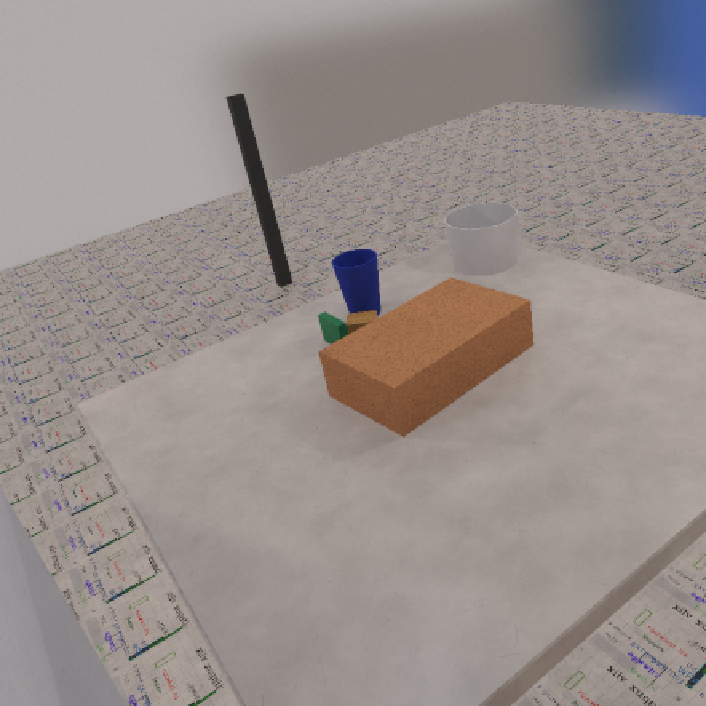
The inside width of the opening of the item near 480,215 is 12.0 centimetres.
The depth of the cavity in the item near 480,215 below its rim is 8.4 centimetres.
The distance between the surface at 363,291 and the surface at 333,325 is 9.0 centimetres.
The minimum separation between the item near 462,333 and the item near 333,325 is 7.3 centimetres.
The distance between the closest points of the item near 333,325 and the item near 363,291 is 5.2 centimetres.
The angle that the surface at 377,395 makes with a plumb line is 0 degrees.
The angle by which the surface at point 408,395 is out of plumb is 0 degrees.
